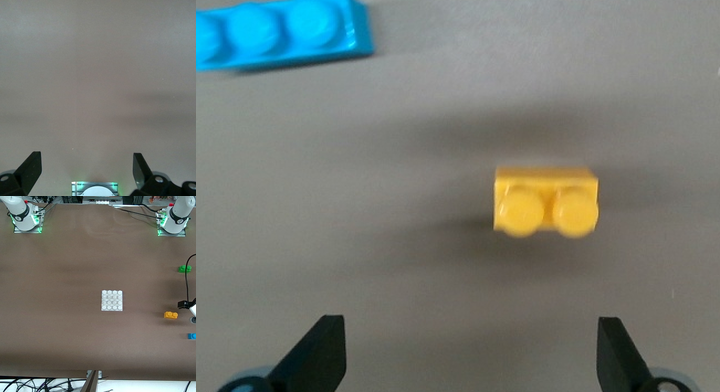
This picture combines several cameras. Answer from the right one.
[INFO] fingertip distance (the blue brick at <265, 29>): 185 mm
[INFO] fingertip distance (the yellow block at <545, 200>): 107 mm
